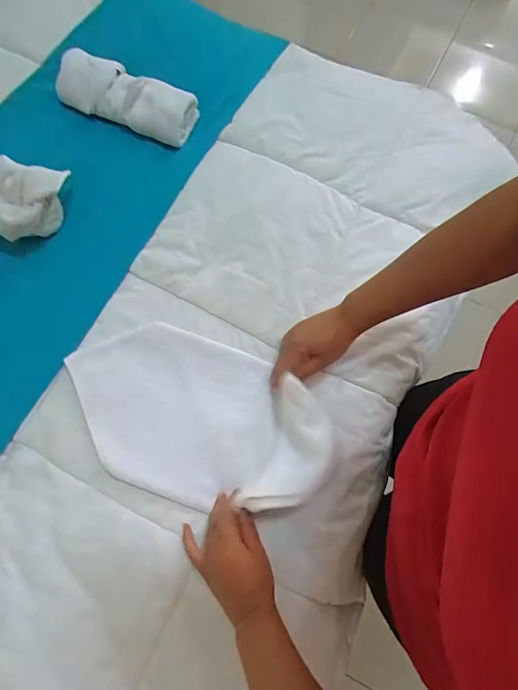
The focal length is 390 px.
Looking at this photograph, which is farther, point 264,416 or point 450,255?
point 264,416

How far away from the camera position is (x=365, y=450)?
0.529 m

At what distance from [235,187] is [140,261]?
0.621ft

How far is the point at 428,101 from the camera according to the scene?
2.228 ft

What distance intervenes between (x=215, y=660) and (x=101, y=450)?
277mm

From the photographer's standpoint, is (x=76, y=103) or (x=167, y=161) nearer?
(x=76, y=103)

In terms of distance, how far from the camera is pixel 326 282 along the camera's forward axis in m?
0.596

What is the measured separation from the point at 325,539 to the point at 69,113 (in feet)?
2.658

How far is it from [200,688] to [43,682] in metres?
0.171

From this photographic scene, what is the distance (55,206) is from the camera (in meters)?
0.584

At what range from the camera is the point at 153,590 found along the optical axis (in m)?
0.471

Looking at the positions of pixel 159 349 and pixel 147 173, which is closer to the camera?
pixel 159 349

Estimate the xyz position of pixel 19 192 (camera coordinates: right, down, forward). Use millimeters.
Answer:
(-338, -215, 550)

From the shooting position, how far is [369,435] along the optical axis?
534 millimetres

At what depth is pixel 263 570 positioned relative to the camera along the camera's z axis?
43.4cm

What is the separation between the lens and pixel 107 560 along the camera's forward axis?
0.476 metres

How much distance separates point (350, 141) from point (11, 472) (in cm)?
70.0

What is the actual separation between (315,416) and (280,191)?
36.4cm

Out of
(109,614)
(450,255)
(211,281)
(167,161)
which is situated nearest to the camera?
(450,255)

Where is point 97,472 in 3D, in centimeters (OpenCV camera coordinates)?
(-21.2, 16.7, 51.2)

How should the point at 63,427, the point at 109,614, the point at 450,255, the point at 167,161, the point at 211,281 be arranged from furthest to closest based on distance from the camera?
1. the point at 167,161
2. the point at 211,281
3. the point at 63,427
4. the point at 109,614
5. the point at 450,255

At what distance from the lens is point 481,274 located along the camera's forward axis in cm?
39.8

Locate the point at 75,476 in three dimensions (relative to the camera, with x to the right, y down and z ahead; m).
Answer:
(-0.238, 0.171, 0.508)
